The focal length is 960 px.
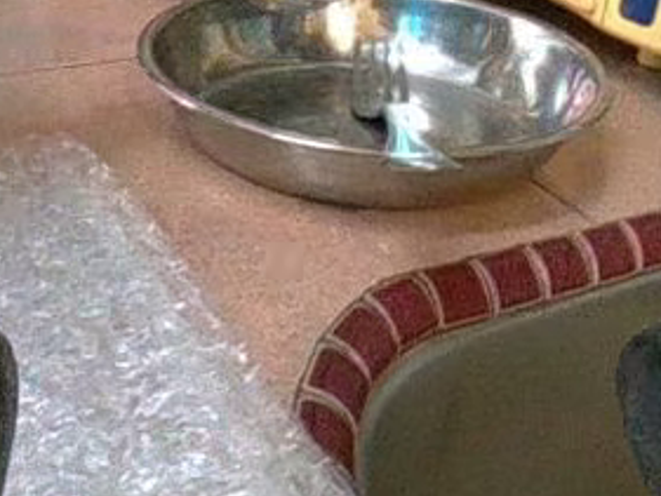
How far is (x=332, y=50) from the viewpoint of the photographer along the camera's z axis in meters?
0.368

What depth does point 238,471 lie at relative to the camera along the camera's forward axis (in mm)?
169

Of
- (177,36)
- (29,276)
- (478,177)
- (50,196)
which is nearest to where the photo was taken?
(29,276)

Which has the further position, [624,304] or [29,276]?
[624,304]

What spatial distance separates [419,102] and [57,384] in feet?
0.665

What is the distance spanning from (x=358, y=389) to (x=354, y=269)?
42 mm

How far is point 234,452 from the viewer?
174mm

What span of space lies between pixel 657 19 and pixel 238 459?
278 mm

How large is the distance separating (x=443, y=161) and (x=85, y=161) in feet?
0.349

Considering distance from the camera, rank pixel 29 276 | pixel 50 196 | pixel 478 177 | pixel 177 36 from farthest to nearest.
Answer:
pixel 177 36, pixel 478 177, pixel 50 196, pixel 29 276

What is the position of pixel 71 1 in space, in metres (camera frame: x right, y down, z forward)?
(-0.126, -0.119, 0.457)

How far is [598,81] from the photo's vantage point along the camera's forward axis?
0.318 metres

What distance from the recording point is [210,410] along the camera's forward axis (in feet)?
0.605

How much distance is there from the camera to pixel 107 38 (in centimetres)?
41.2

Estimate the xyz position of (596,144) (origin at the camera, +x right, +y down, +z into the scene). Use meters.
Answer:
(0.095, -0.037, 0.352)

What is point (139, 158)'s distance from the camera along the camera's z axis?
31.0 cm

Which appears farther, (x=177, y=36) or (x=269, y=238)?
(x=177, y=36)

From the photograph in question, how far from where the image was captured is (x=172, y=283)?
0.228 m

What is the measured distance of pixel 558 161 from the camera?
1.108 ft

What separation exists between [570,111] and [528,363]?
8.6 cm

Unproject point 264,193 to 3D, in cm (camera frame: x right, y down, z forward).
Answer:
(-2.1, -1.6, 29.6)

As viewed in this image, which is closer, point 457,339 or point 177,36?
point 457,339

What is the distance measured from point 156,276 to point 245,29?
0.532 feet
